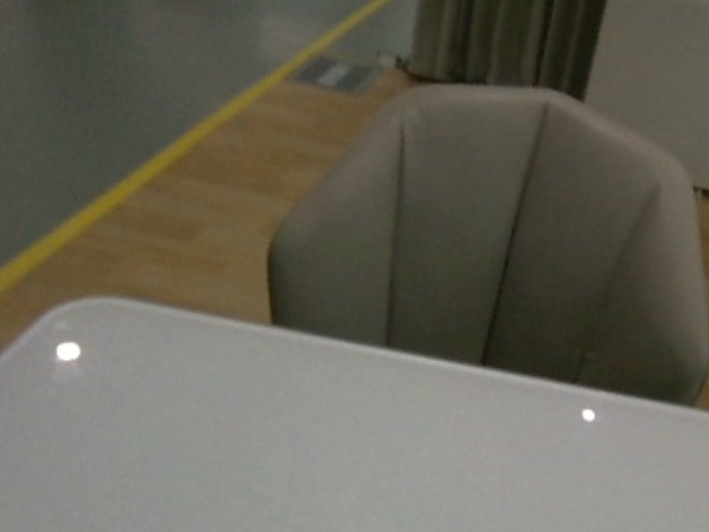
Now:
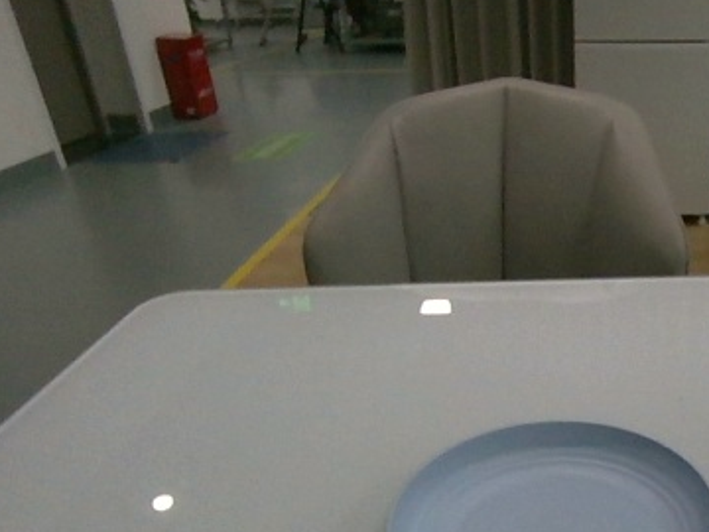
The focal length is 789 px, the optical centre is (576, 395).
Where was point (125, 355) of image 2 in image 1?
[15, 392]
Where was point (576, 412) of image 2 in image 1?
out of view
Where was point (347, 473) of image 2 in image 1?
out of view
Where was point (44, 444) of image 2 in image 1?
out of view
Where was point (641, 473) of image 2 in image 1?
out of view
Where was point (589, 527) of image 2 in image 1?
out of view
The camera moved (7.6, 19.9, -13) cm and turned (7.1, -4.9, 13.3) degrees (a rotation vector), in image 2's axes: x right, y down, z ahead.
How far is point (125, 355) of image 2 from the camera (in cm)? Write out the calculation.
Match in image 1: (15, 392)
Lens distortion: too large to triangulate
Depth ~ 73.6 cm
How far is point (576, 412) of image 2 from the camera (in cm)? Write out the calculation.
Match in image 1: out of view, so can't triangulate
Depth ~ 62.4 cm
